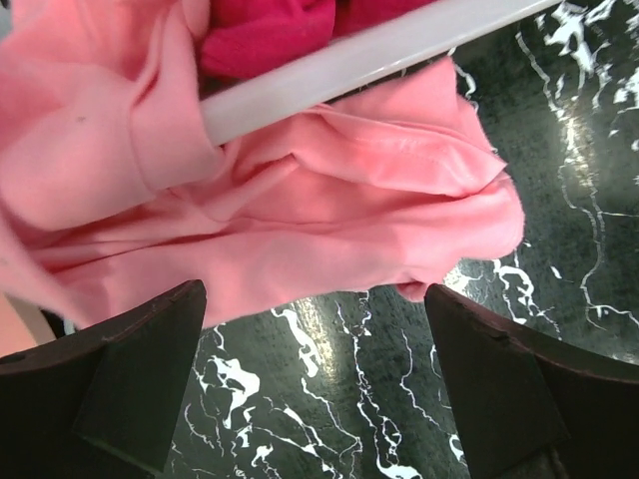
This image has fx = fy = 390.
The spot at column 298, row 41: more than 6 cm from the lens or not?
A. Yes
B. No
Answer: A
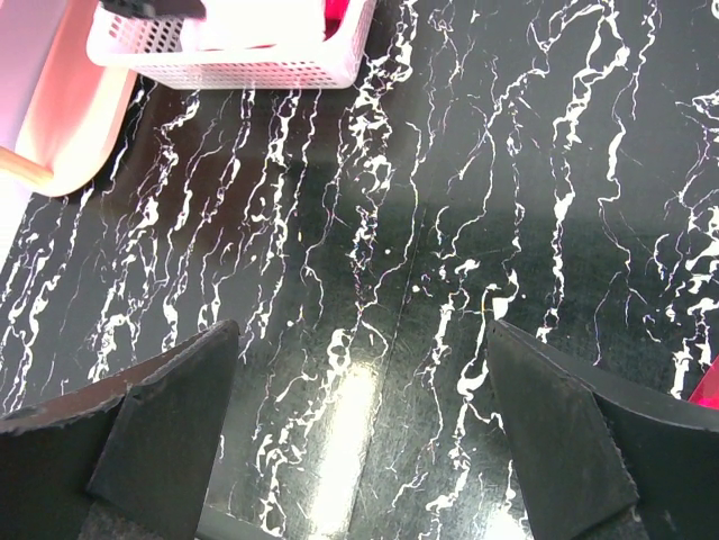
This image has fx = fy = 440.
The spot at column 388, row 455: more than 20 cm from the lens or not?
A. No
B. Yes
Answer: B
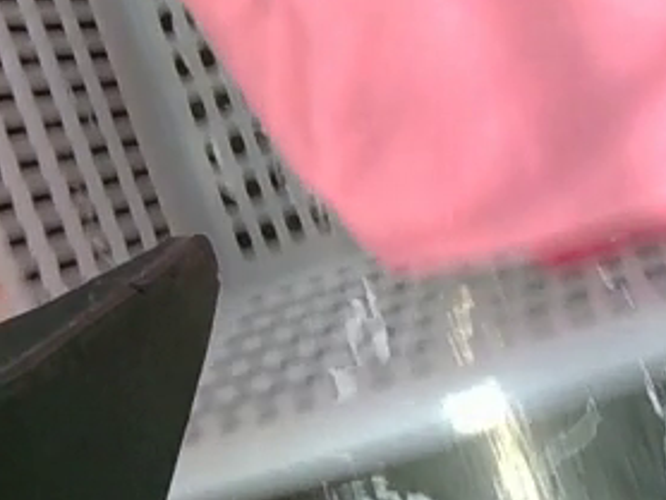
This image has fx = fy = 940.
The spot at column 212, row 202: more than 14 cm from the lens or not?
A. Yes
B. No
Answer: A
